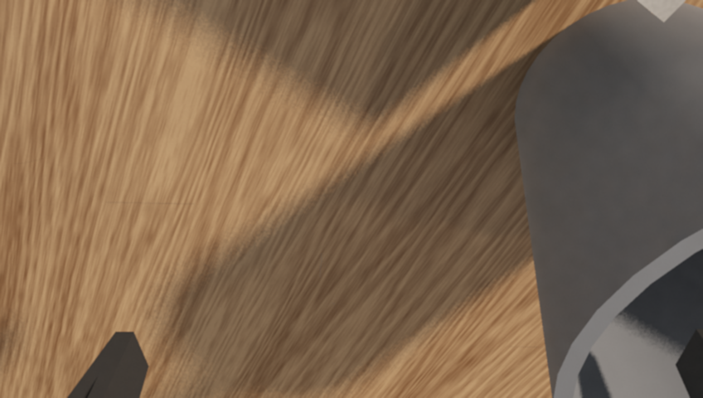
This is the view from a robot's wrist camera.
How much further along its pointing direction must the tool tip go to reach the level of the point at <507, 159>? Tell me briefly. Approx. 0.075 meters.
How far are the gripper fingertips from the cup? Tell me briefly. 0.044 meters.
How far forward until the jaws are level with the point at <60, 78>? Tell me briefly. 0.079 meters or so.
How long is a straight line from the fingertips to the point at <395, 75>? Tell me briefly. About 0.079 meters.
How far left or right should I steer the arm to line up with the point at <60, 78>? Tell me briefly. Estimate: 0.093 meters to the left.
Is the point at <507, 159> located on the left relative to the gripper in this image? No.
